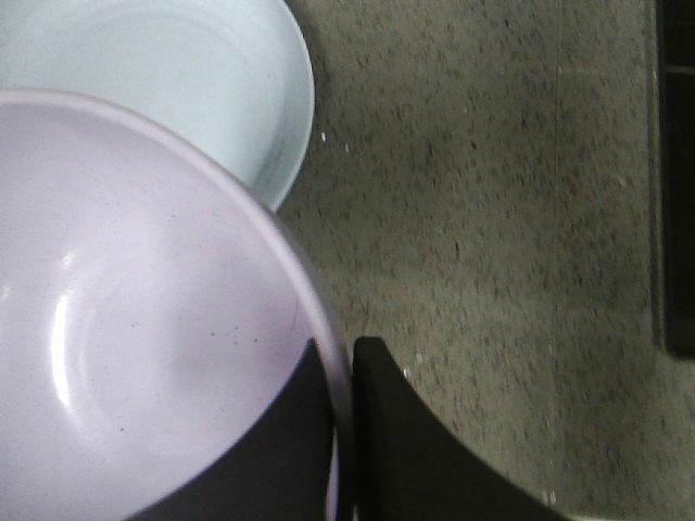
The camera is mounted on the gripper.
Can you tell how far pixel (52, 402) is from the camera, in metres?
0.154 m.
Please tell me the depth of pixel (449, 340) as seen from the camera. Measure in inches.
11.6 in.
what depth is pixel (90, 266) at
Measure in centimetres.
15.3 cm.
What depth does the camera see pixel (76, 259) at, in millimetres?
152 mm.
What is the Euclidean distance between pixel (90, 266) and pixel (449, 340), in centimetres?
19.6 cm.
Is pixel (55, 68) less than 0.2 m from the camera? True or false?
False.
